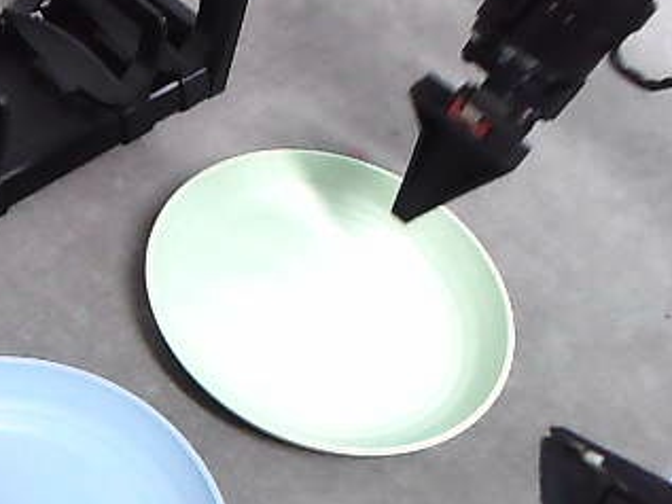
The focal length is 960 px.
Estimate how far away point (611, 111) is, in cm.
68.8
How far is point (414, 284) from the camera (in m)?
0.548
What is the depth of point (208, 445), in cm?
46.0
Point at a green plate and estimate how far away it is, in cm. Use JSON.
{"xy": [352, 329], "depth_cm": 51.8}
